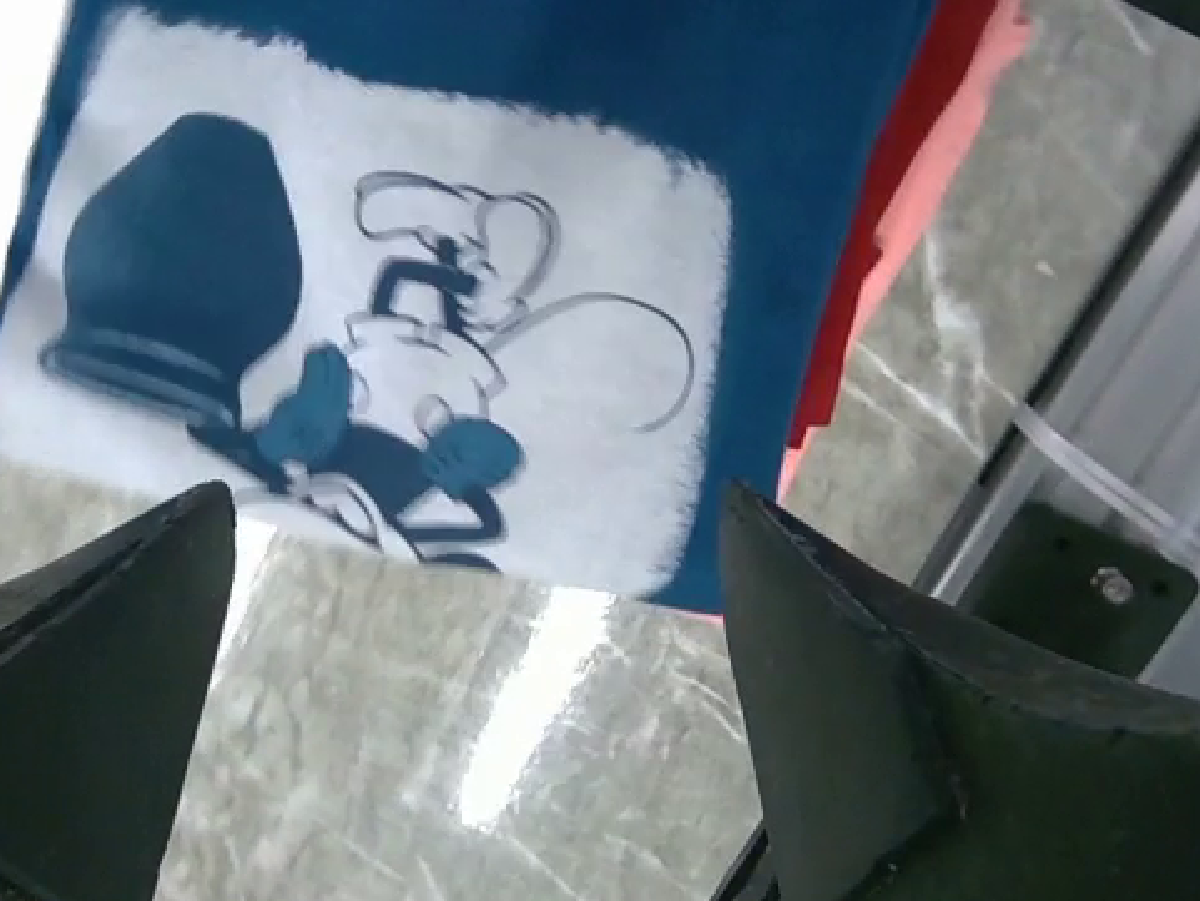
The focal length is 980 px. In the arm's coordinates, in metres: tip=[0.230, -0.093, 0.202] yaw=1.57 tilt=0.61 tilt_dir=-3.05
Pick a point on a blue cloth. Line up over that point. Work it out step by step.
Blue cloth: pixel (467, 113)
Where the gripper would land: (519, 337)
Gap right in the image ≈ -0.014 m
Gap up in the image ≈ 0.058 m
Image right, in the arm's axes = (cos(yaw), sin(yaw)) = (cos(1.57), sin(1.57)) = (0.001, 1.000)
Image up, in the arm's axes = (-sin(yaw), cos(yaw)) = (-1.000, 0.001)
Move = gap right · image right + gap up · image up = -0.014 · (0.001, 1.000) + 0.058 · (-1.000, 0.001) = (-0.058, -0.014) m
New position = tip + move = (0.230, -0.093) + (-0.058, -0.014) = (0.172, -0.107) m
Length of the move = √((-0.058)² + (-0.014)²) = 0.060 m
Lined up already (within 0.02 m)? 0.060 ≥ 0.02, so no
